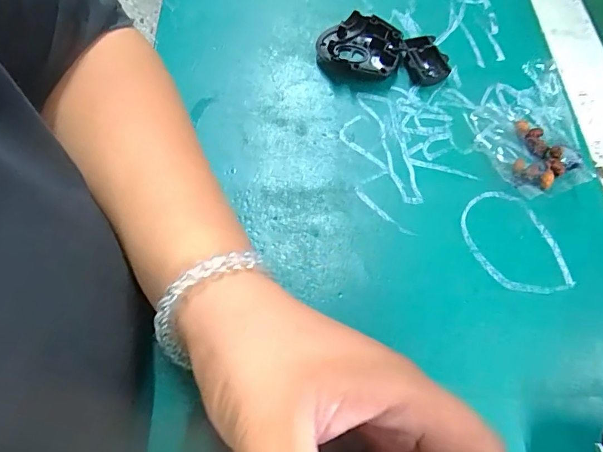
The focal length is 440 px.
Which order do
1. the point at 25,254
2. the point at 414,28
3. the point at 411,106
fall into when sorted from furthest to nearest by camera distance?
the point at 414,28
the point at 411,106
the point at 25,254

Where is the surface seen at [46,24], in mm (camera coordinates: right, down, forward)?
(-126, -99, 214)

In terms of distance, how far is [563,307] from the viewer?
0.24 metres

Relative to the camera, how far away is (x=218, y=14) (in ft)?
1.18

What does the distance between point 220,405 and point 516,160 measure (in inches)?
9.33

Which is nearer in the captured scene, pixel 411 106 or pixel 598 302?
pixel 598 302

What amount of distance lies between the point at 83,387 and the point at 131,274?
54 mm

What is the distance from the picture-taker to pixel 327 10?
1.175 ft

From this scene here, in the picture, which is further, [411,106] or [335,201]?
[411,106]

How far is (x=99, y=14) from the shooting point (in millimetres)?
240

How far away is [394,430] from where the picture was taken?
0.481 feet

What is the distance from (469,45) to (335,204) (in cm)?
17.3

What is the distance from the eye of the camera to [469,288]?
0.815 ft

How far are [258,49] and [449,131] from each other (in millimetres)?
159

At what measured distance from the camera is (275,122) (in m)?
0.30

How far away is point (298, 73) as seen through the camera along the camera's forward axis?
32.4cm

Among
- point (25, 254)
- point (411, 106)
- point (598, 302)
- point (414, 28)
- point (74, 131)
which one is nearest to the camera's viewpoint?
point (25, 254)

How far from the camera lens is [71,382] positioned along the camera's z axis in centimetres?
16.5

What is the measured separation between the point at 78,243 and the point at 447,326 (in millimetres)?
191

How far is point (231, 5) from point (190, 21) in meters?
0.04

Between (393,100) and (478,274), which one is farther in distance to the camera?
(393,100)

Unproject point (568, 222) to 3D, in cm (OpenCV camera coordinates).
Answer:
(16.1, -0.2, 26.4)

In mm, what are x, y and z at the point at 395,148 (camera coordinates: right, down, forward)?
(64, -52, 294)
